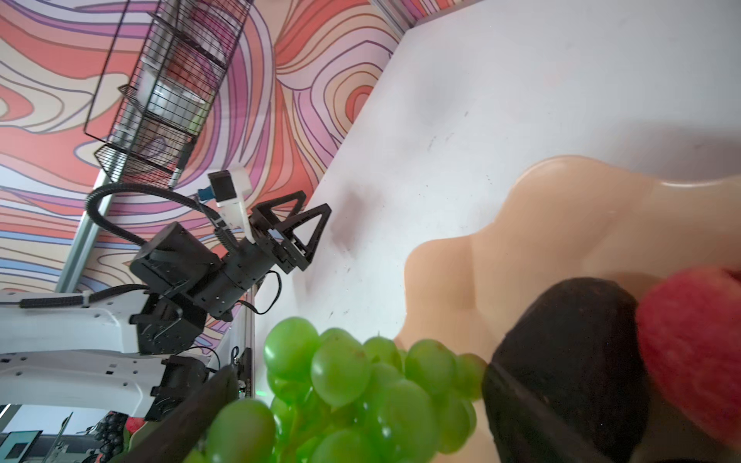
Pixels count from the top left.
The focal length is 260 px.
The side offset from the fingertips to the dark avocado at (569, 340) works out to 9.8 centimetres to the right.
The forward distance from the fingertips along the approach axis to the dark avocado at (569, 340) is 2.2 centimetres.
